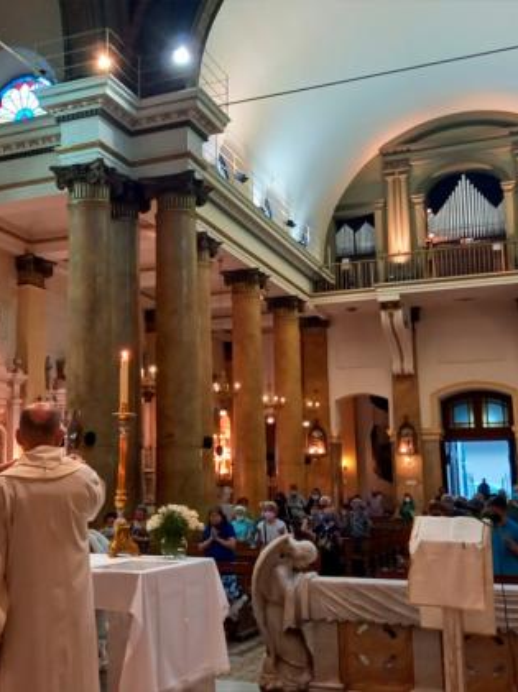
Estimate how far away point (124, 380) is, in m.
4.824
